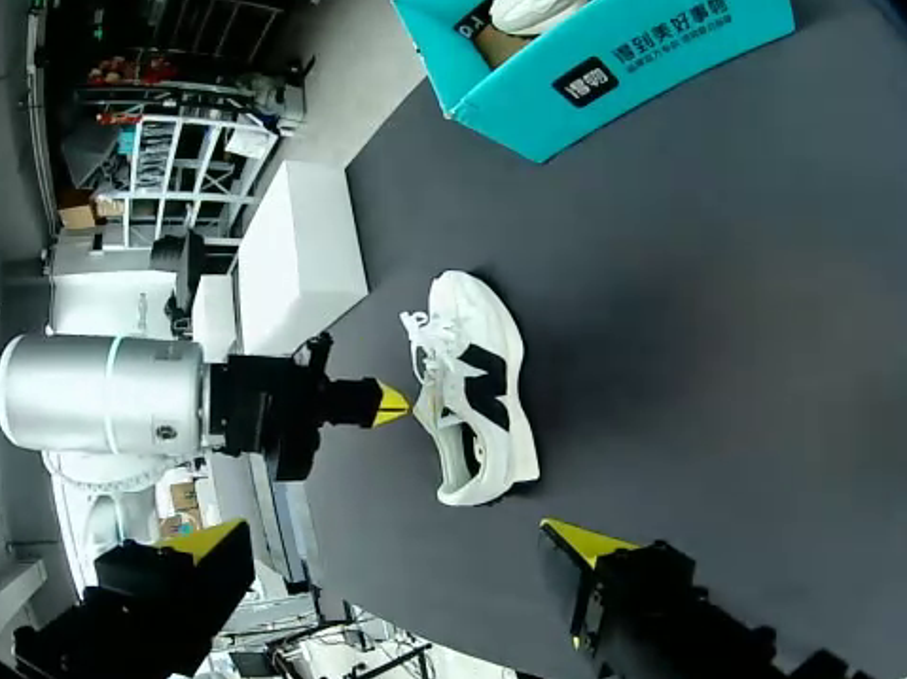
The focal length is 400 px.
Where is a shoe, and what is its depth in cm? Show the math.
Position in the image: (466, 347)
Edge pixels: (454, 270), (483, 501)
Span in the image = sqrt((483 - 454)^2 + (501 - 270)^2) = 233 px
Real span: about 28.0 cm
Depth = focal length * real span / span in the image = 400 * 28.0 / 233 = 48.1 cm
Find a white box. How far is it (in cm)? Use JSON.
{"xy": [302, 277], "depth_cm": 64.7}
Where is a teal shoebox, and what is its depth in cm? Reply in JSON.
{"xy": [570, 95], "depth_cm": 28.6}
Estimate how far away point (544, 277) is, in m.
0.429
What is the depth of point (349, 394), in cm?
36.9
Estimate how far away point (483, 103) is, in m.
0.300
